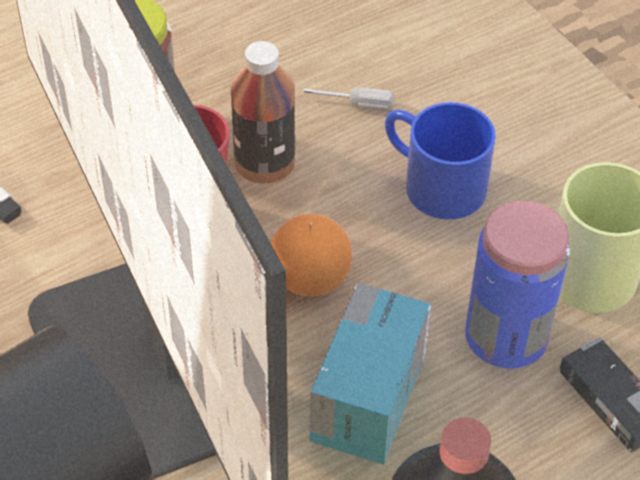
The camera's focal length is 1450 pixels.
The distance from the camera to the bottle @ column 263, row 117 is 1.34 m.
Weighing the monitor @ column 165, row 249 against the screwdriver @ column 364, row 97 for camera distance, the nearer is the monitor.
Seen from the camera, the jar @ column 516, row 284 lies at a depth of 1.18 m.
Comparing point column 238, row 351 and point column 558, row 331, the smaller distance from the camera belongs to point column 238, row 351.
The estimated depth of point column 271, row 107 from the camera is 1.33 m.
The image puts point column 144, row 401 at a depth of 1.24 m.
Point column 591, row 371 sits 1.25 m from the camera.
Subtracting the depth of point column 343, row 371 from that of point column 422, row 188 gives 0.18 m.
